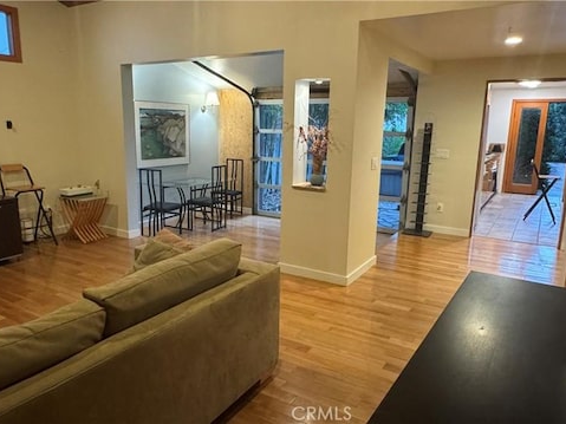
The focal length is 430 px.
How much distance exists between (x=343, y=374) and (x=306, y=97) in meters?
2.65

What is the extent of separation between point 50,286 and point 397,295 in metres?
3.17

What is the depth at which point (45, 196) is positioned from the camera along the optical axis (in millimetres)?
5435

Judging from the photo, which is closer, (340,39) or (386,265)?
(340,39)

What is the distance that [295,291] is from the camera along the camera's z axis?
154 inches

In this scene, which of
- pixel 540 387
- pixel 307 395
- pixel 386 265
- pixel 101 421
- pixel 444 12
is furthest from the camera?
pixel 386 265

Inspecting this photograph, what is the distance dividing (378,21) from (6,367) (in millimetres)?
3529

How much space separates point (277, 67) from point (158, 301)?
510 centimetres

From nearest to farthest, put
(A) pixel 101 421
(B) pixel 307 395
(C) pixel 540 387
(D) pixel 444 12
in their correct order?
(C) pixel 540 387 → (A) pixel 101 421 → (B) pixel 307 395 → (D) pixel 444 12

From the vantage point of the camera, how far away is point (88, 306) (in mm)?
1561

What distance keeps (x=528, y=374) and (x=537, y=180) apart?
32.5ft

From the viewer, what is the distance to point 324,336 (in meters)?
3.09

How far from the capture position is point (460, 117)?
5827mm

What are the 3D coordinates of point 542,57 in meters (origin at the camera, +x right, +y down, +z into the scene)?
(3.08, -1.84, 5.23)

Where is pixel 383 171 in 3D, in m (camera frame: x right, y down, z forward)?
(1.54, -0.62, 6.69)

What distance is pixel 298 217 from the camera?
13.9ft

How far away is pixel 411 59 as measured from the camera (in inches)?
197

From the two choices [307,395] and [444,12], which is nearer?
[307,395]

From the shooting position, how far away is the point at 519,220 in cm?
707

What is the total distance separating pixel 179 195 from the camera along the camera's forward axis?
271 inches

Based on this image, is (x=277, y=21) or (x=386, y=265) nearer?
(x=277, y=21)

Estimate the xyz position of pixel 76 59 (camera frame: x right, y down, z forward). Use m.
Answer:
(-2.72, -2.00, 5.56)

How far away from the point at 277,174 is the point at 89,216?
3.01m
